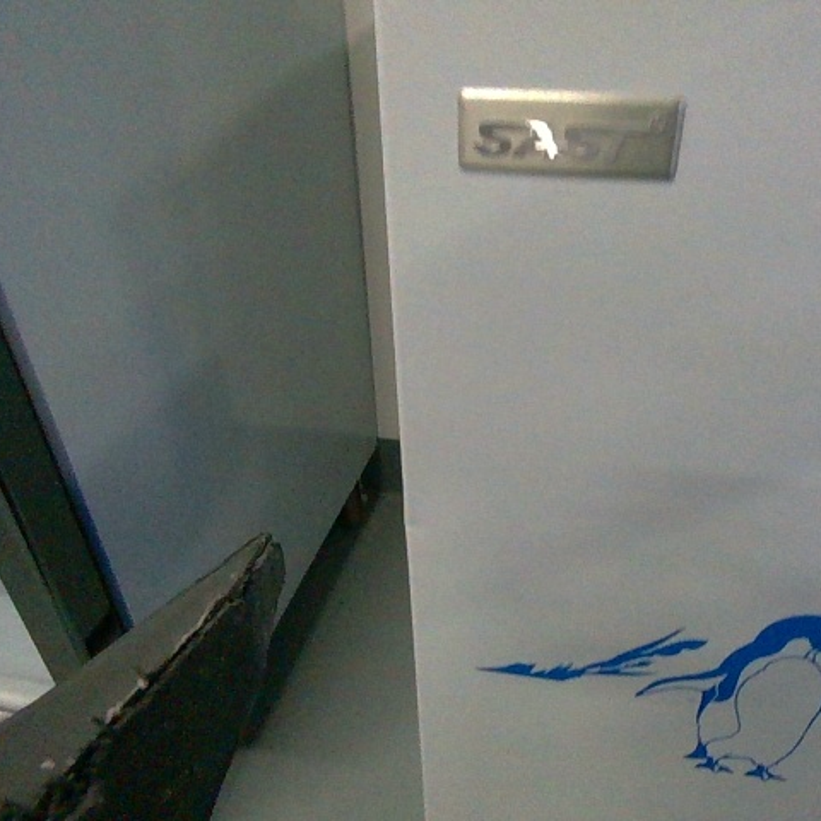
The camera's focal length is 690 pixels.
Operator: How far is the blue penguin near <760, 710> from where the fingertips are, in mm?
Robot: 310 mm
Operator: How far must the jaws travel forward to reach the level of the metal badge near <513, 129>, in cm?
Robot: 16.5 cm
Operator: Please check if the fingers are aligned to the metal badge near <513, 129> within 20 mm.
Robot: no
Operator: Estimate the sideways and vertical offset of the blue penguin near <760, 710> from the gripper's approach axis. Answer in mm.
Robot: right: 130 mm; down: 237 mm
